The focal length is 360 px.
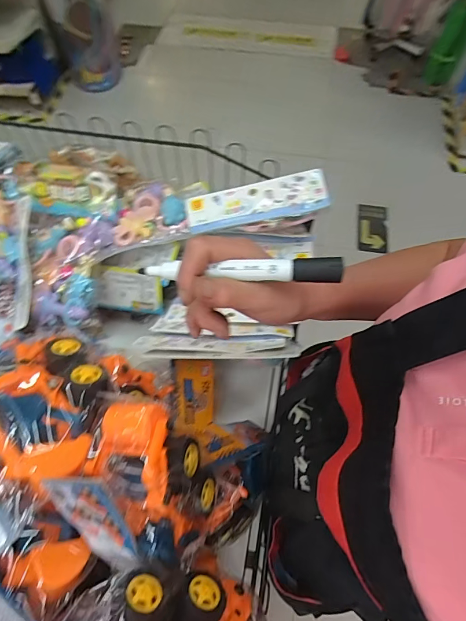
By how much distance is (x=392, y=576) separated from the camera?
0.200 meters

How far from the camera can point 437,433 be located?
0.713 feet

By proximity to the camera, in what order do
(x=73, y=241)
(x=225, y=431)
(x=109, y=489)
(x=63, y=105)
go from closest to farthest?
(x=109, y=489)
(x=225, y=431)
(x=73, y=241)
(x=63, y=105)

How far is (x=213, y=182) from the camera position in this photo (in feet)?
2.780

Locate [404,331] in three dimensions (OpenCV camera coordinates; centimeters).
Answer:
(11.3, 1.5, 24.5)

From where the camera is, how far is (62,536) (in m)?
0.373

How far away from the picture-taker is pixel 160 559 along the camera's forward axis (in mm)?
354

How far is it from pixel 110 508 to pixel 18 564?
0.135 metres

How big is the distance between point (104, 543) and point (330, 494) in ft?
0.825

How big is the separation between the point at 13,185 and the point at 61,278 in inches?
9.39

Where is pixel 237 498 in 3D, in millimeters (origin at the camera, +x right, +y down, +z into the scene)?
(5, 256, 470)

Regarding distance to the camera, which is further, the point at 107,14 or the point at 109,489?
the point at 107,14

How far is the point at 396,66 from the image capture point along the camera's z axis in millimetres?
2394

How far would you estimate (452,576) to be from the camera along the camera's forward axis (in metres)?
0.179

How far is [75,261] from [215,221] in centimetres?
25.0

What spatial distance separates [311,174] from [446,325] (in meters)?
0.482

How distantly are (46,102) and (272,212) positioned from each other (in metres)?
2.172

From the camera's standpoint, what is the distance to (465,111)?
1.913 meters

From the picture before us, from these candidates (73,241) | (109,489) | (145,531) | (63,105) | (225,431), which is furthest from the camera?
(63,105)

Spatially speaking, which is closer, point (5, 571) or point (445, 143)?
point (5, 571)

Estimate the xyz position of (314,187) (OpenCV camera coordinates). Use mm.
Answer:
(135, -204, 638)

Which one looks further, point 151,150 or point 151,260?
point 151,150

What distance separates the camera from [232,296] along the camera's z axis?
0.265m
